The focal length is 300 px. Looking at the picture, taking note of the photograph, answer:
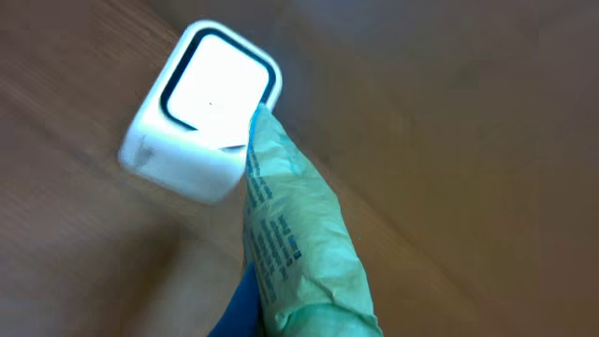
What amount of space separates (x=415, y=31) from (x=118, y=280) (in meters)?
0.296

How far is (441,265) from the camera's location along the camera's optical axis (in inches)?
16.06

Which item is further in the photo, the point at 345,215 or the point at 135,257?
the point at 345,215

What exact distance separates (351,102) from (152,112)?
0.624ft

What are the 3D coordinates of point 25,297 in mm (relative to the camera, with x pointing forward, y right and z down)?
(193, -174, 84)

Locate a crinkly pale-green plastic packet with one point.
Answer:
(299, 253)

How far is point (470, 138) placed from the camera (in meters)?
0.286

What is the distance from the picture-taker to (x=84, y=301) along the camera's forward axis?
207mm

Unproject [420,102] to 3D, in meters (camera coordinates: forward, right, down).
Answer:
(0.281, 0.115, -0.060)

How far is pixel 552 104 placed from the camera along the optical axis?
0.769 ft

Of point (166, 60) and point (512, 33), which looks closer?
point (512, 33)

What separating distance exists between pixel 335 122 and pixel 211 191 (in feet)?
0.515

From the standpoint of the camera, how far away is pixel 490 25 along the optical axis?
0.705ft

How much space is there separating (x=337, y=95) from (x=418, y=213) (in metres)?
0.195

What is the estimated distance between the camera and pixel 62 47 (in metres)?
0.259

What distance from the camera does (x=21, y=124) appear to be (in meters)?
0.224

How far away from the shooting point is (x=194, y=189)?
272 millimetres

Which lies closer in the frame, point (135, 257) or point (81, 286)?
point (81, 286)

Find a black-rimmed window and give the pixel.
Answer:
[211,112]
